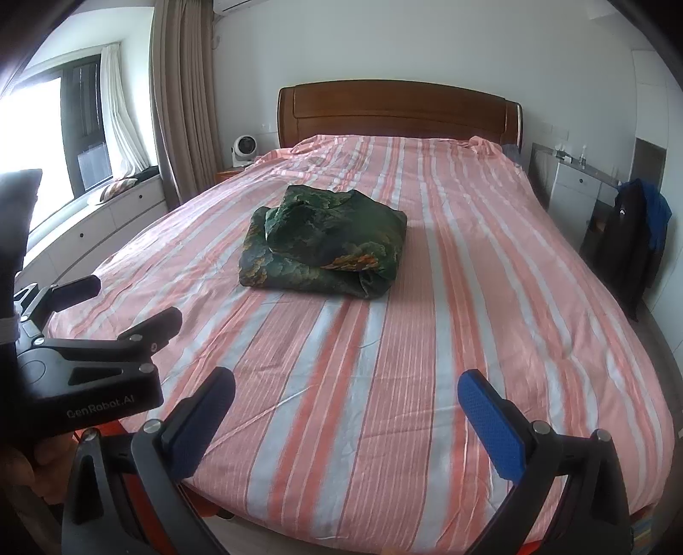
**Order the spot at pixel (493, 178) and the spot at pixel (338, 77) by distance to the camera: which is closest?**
The spot at pixel (493, 178)

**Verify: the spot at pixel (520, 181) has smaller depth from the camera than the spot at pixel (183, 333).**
No

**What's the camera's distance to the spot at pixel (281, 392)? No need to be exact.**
0.3 meters

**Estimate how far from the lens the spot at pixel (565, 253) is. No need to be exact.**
0.6 meters

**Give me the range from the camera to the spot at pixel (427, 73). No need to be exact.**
1.4 meters

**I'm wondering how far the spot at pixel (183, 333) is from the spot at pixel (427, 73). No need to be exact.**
2.2 meters

